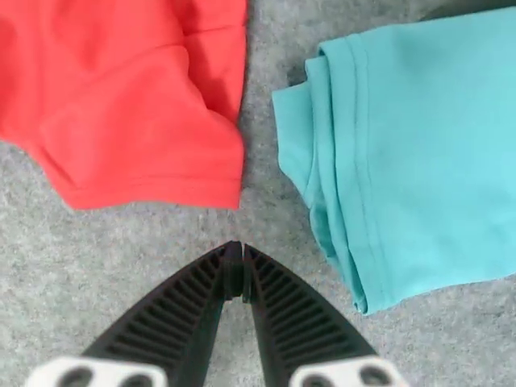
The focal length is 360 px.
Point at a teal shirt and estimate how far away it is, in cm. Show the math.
Position in the image: (397, 131)
Edge pixels: (388, 26), (427, 291)
Size in the image = sqrt((427 - 388)^2 + (291 - 26)^2) = 268 px
Real size ≈ 14.2 cm
Depth = focal length * real size / size in the image = 360 * 14.2 / 268 = 19.1 cm
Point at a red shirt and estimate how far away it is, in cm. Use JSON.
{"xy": [121, 90], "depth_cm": 19.5}
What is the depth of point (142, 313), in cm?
9.2
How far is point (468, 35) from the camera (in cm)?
16.7
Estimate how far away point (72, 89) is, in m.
0.20
